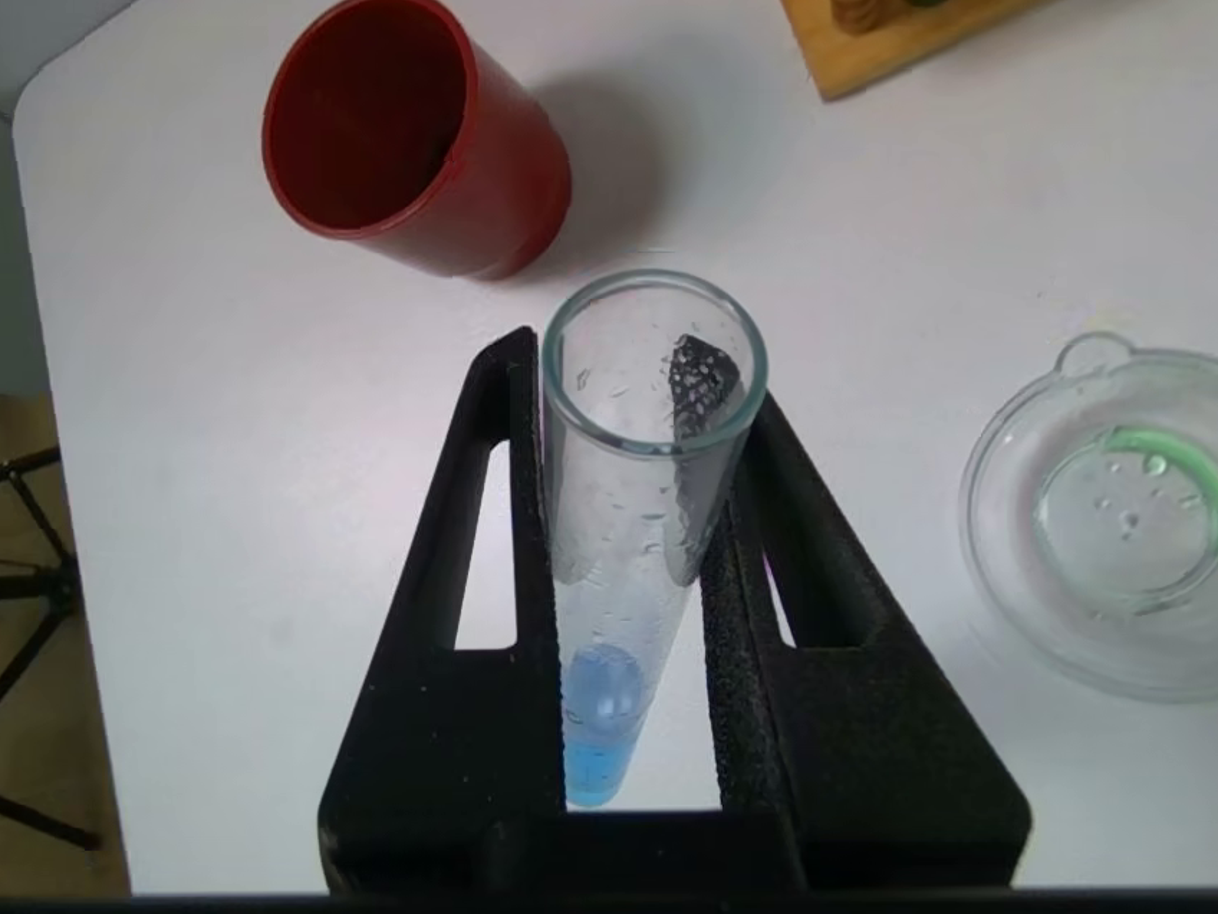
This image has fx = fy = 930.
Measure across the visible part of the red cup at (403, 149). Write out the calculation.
Real size ≈ 11.0 cm
Opposite edges: (297, 39), (519, 269)
Size in pixels = √((519 - 297)² + (269 - 39)²) = 320 px
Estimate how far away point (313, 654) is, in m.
0.390
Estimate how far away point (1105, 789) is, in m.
0.265
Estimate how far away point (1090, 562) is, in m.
0.273
